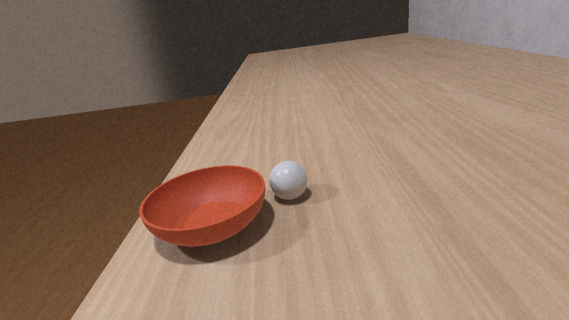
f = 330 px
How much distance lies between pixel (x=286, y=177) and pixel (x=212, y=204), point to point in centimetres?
Approximately 9 centimetres.
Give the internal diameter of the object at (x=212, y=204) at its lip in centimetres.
Approximately 11 centimetres.
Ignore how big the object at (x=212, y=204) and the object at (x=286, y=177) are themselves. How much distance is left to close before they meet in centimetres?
Approximately 1 centimetre.
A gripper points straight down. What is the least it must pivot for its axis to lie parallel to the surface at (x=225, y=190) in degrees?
Approximately 45°.
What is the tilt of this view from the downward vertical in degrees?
Approximately 66°.
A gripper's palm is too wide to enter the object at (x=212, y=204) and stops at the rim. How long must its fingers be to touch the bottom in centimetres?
Approximately 3 centimetres.
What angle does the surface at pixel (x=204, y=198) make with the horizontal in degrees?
Approximately 38°.
